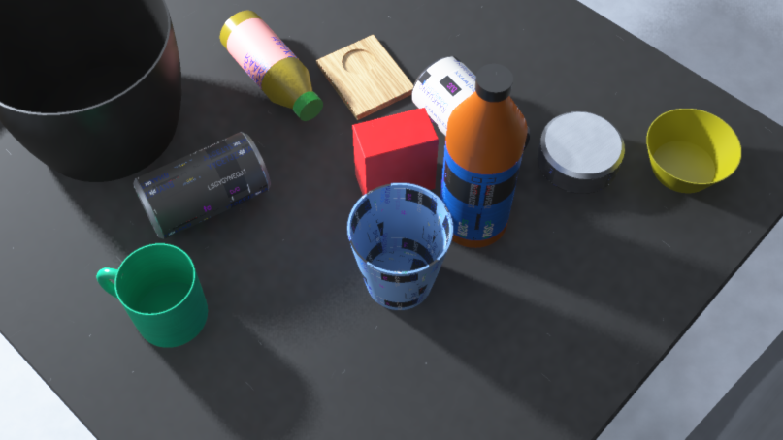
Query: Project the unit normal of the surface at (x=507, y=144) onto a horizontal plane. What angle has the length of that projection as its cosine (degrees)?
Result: 26
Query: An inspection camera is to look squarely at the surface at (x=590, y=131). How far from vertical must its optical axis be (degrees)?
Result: 0
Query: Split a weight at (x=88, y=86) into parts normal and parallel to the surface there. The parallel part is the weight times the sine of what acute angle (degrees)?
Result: 0
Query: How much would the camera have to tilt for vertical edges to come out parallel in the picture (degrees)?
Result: 59
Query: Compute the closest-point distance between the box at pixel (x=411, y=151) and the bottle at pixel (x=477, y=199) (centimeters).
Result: 1.7
